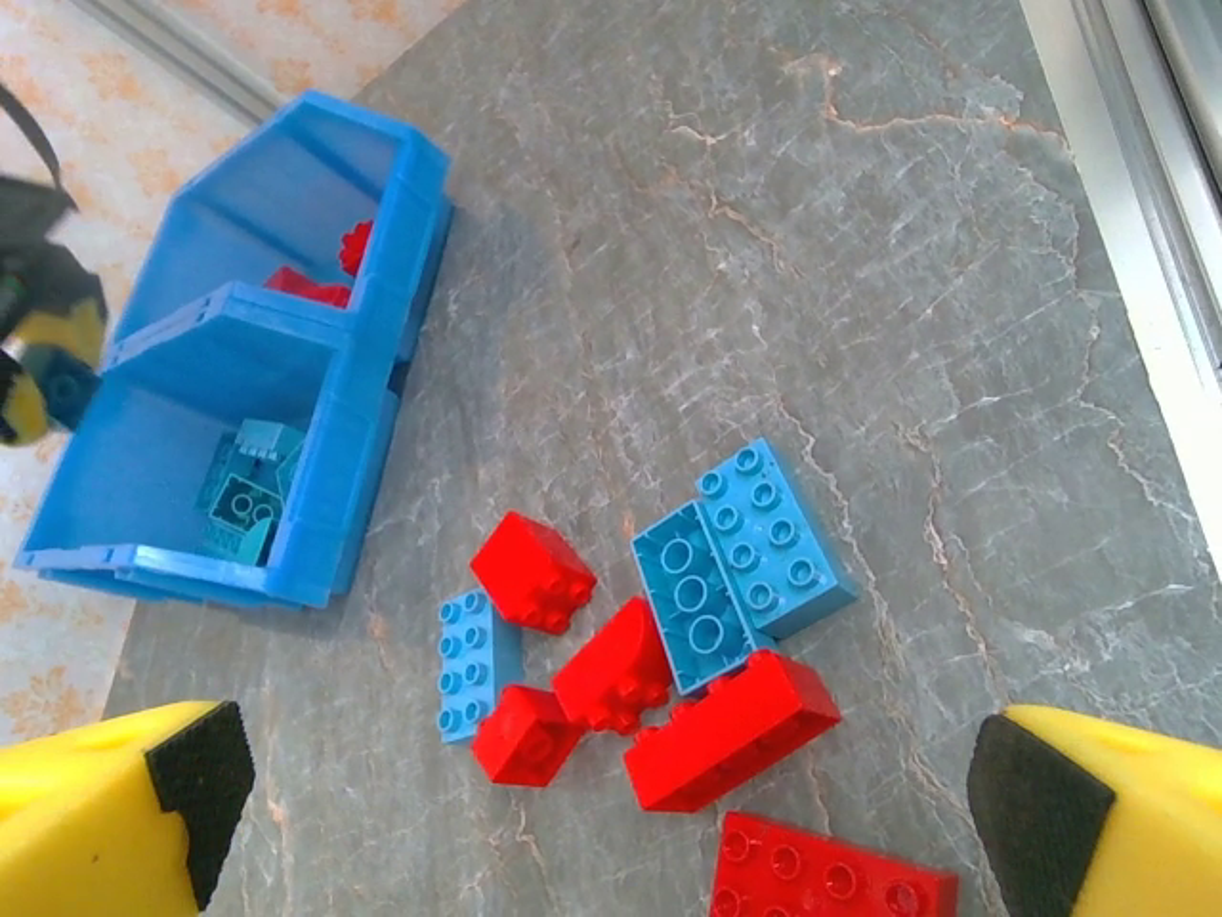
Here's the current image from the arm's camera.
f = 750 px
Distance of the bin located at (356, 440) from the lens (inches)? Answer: approx. 16.9 inches
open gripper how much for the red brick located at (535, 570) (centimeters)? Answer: approx. 4.8 centimeters
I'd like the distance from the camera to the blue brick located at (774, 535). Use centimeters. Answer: approx. 25.4 centimeters
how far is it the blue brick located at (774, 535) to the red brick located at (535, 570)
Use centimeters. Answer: approx. 10.0 centimeters
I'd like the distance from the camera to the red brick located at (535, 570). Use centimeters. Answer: approx. 30.4 centimeters
